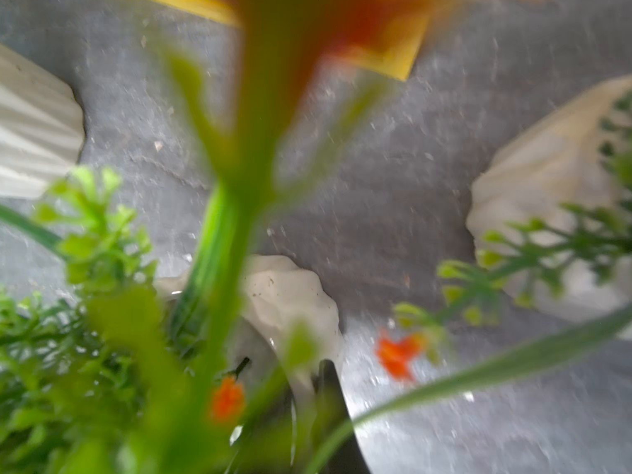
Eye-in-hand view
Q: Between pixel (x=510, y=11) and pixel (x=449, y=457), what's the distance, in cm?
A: 23.5
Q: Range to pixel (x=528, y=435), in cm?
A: 15.7
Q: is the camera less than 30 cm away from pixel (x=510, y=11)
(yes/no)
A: Yes
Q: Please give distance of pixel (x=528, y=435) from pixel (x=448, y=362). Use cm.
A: 5.0
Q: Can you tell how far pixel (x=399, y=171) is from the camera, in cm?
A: 16.7
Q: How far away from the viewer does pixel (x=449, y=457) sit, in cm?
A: 16.0
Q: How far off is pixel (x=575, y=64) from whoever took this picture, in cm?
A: 15.9
